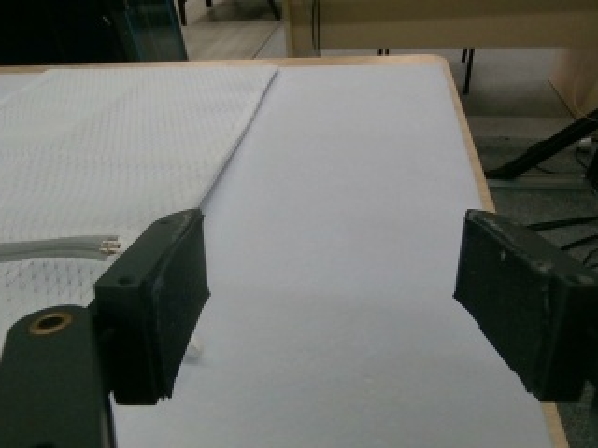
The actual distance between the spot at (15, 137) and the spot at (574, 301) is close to 437 mm.
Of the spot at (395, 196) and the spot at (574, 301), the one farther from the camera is the spot at (395, 196).
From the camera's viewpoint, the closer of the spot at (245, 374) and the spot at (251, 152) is the spot at (245, 374).
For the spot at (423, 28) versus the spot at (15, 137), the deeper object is the spot at (423, 28).
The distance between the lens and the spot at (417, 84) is 369 mm.
